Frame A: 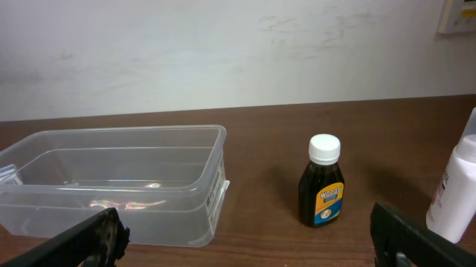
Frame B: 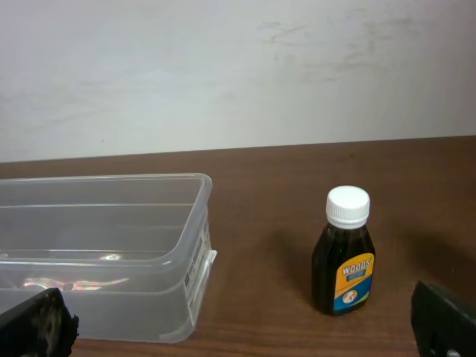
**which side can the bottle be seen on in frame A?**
right

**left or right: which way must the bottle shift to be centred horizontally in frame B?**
left

